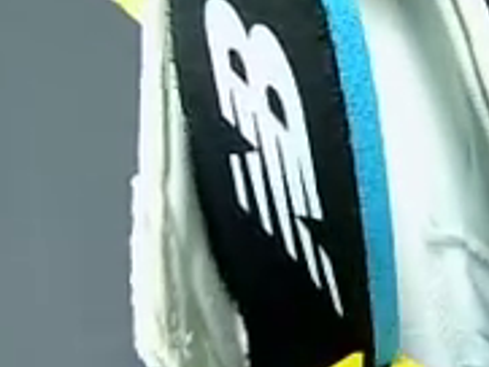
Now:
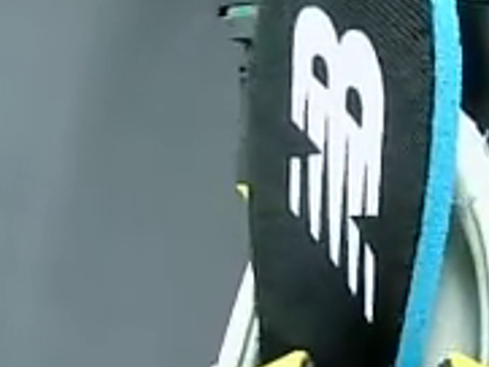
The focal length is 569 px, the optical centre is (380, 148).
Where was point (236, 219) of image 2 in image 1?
[129, 61]
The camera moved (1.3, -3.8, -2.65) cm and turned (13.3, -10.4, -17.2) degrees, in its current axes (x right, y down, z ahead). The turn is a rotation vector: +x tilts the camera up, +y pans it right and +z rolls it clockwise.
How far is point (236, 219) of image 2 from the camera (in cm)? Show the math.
In image 1: (129, 61)
Lens distortion: too large to triangulate
Depth by eye: about 24.6 cm
